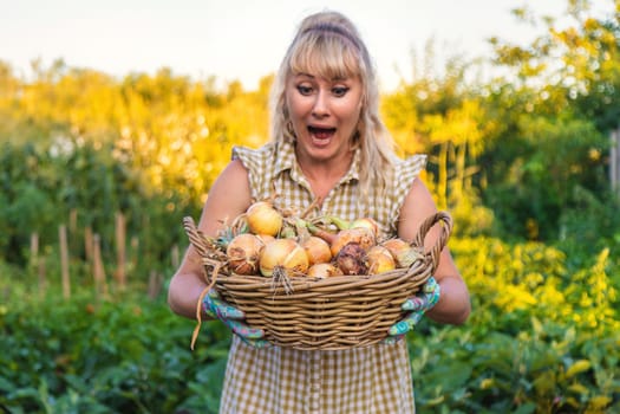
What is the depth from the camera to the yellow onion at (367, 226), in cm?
179.5
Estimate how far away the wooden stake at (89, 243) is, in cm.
759.0
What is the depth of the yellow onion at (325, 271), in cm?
158.9
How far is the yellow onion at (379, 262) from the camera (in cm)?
161.0
